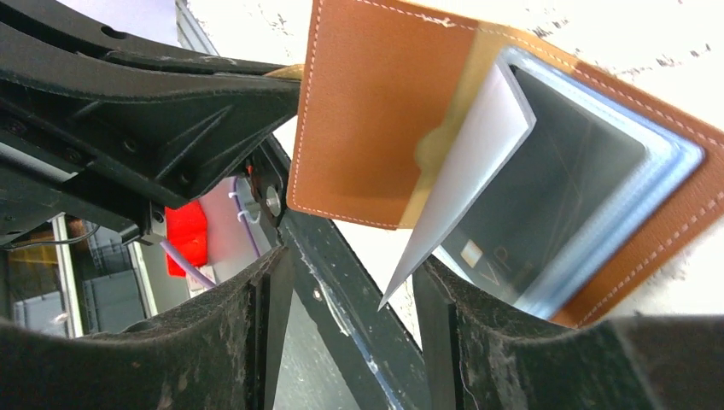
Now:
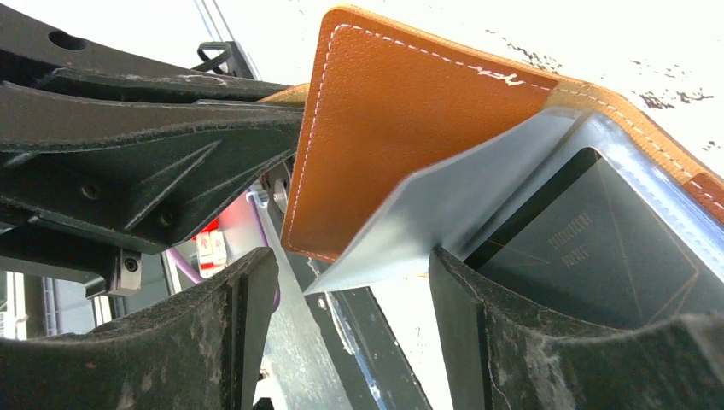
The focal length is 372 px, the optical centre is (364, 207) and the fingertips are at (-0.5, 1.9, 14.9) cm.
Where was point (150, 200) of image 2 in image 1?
[176, 155]
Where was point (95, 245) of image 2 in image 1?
[131, 195]
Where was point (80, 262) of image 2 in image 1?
[121, 209]
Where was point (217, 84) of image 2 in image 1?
[229, 63]
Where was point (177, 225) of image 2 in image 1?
[193, 183]
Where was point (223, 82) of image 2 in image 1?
[233, 62]
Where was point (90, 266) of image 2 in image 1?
[126, 213]
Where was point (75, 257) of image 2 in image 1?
[117, 205]
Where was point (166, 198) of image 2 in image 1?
[188, 155]
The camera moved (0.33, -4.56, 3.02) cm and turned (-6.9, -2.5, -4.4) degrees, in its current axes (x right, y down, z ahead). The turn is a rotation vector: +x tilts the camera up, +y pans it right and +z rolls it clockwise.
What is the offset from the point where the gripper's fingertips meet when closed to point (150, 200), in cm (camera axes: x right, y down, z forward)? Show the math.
Match in image 1: (176, 155)
Lens distortion: small
Corrected for the turn = (176, 155) rotated by (6.9, 2.5, 4.4) degrees = (198, 96)
Disparity in y = 96 - 200 = -104 px
Pixels from centre = 96 - 207 = -111 px
Depth = (focal length · move down - pixels from centre · move ahead) / disparity = (372 · (-4.56) - (-111) · 3.02) / (-104) = (-1696.32 - (-335.22)) / (-104) = -1361.1 / (-104) = 13.1 cm
Right of the camera = (x - centre x) · depth / focal length = (150 - 364) · 13.1 / 372 = -7.5 cm
Down from the camera = (y - centre y) · depth / focal length = (200 - 207) · 13.1 / 372 = -0.2 cm
Offset = (right, down, depth) - fingertips = (-7.5, -0.2, 13.1) - (-0.5, 1.9, 14.9) = (-7.0, -2.1, -1.8) cm
Between the fingers? no
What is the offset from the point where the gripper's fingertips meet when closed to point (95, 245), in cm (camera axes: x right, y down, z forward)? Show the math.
Match in image 1: (131, 195)
Lens distortion: small
Corrected for the turn = (131, 195) rotated by (6.9, 2.5, 4.4) degrees = (153, 134)
Disparity in y = 134 - 245 = -111 px
Pixels from centre = 134 - 207 = -73 px
Depth = (focal length · move down - pixels from centre · move ahead) / disparity = (372 · (-4.56) - (-73) · 3.02) / (-111) = (-1696.32 - (-220.46)) / (-111) = -1475.86 / (-111) = 13.3 cm
Right of the camera ≈ -9.8 cm
Down from the camera ≈ 1.4 cm
Offset = (right, down, depth) - fingertips = (-9.8, 1.4, 13.3) - (-0.5, 1.9, 14.9) = (-9.3, -0.5, -1.6) cm
Between the fingers? no
